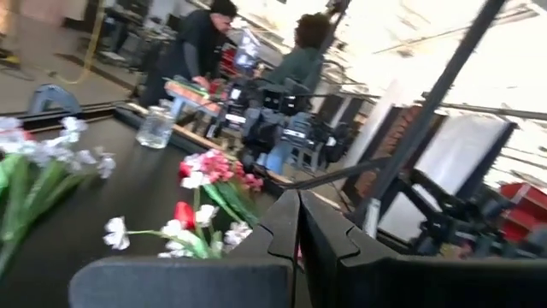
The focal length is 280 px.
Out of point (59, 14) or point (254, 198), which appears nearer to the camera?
point (254, 198)

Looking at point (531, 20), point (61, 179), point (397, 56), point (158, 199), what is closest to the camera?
point (61, 179)

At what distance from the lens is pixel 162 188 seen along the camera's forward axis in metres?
0.489

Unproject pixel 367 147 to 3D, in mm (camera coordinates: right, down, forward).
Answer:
(1399, -133, 4221)

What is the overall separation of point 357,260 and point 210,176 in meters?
0.530

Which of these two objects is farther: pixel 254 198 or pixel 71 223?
pixel 254 198

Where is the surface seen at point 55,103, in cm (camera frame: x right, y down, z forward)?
(-45.1, -10.7, 56.1)

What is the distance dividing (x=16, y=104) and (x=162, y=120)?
2446mm

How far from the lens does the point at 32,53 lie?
332.0 centimetres

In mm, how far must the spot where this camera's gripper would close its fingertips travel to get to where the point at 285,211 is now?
28

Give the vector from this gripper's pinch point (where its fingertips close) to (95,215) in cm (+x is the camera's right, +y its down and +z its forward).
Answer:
(-24.1, 5.6, 24.2)

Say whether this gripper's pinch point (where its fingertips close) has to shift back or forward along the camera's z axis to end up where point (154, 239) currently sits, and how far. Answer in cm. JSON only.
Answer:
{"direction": "forward", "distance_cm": 25.2}

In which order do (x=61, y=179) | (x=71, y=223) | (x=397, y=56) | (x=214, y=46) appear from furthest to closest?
(x=397, y=56) → (x=214, y=46) → (x=61, y=179) → (x=71, y=223)

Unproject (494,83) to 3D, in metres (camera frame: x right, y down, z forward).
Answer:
(2.663, -0.885, 3.327)

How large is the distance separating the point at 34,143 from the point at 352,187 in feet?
13.745

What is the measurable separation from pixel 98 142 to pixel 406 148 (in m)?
0.722

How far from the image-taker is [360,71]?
4.129 metres

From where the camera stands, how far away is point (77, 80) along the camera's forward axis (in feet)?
10.607

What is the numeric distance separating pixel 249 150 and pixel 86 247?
477 millimetres

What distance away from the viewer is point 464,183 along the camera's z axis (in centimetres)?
247.5

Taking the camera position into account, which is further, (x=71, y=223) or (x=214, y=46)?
(x=214, y=46)

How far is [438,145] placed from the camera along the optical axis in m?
3.026

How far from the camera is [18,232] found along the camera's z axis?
275 millimetres

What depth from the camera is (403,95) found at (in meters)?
3.964

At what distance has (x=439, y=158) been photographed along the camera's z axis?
9.621 ft

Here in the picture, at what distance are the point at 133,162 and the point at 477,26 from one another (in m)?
0.843

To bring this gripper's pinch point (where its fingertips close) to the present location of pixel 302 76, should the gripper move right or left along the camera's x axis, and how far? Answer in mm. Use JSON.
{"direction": "right", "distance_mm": 174}
